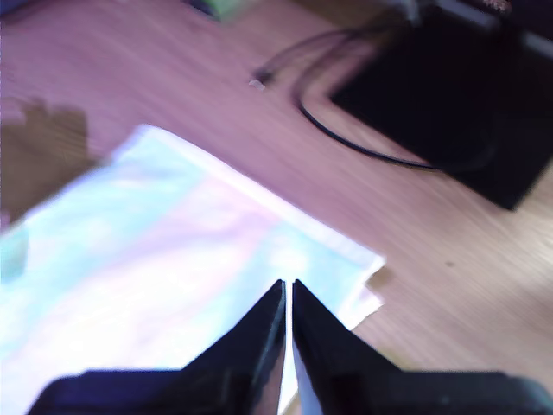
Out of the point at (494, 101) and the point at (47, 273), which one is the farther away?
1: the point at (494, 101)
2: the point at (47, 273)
1
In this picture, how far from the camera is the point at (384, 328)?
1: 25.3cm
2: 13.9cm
1
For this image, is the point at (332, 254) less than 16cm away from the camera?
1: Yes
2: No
2
